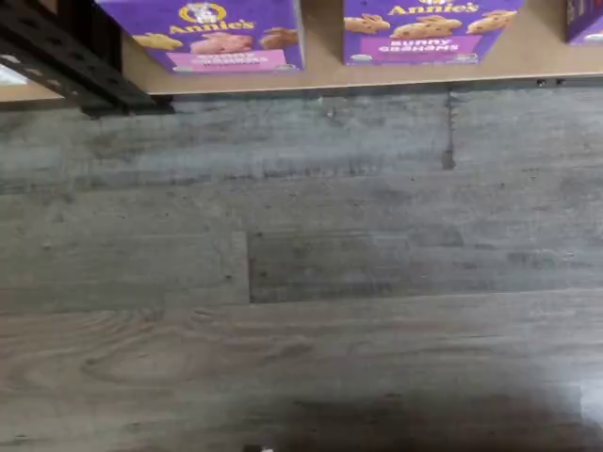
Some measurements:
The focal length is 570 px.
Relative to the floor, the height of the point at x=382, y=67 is 2.9 inches.
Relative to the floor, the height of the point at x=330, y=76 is 2.7 inches.
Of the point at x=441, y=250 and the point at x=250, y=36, the point at x=250, y=36 is higher.
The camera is 25.7 inches above the floor.
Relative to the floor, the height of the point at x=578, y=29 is 3.9 inches.
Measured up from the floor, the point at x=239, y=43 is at 7.0 inches.
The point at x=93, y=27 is 5.2 inches above the floor.
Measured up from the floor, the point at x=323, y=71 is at 2.8 inches.
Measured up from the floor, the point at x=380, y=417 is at 0.0 inches.
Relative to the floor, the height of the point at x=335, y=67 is 2.8 inches.
